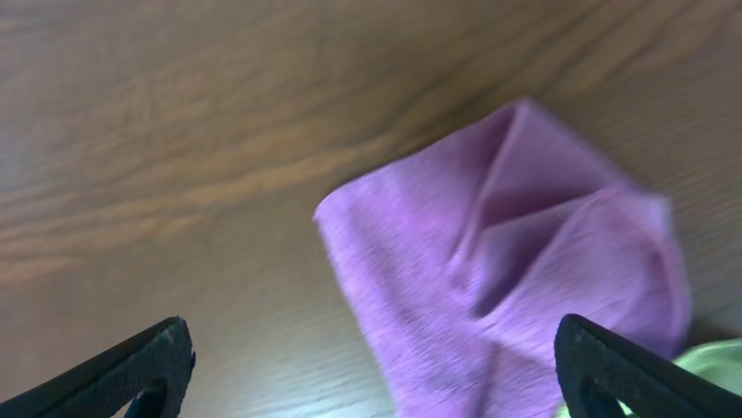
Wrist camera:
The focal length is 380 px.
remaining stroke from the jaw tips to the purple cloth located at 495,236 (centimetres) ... 14.0
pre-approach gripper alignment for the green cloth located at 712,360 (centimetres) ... right 17.7 / down 8.1
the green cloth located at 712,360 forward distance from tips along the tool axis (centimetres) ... 7.2
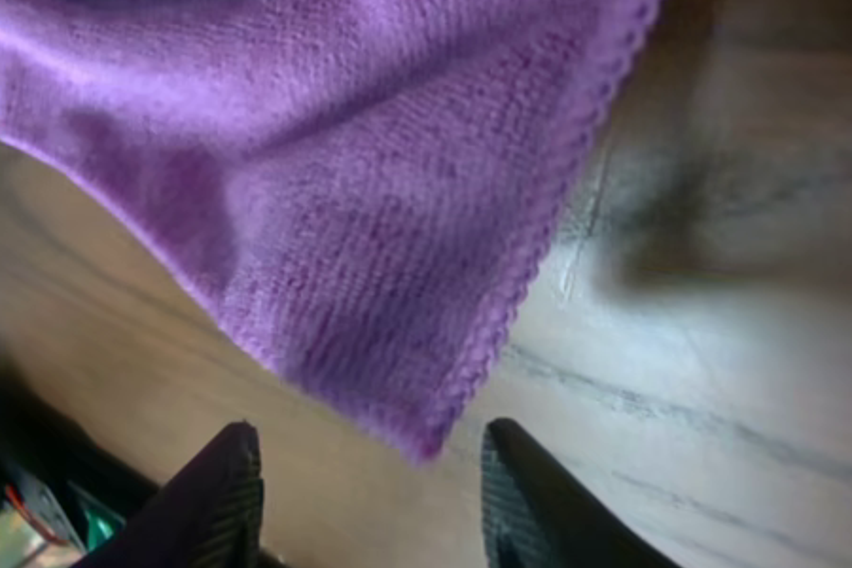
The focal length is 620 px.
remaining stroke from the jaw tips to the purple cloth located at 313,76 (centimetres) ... 4.0
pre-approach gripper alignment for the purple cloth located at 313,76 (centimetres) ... left 0.9 / up 5.2
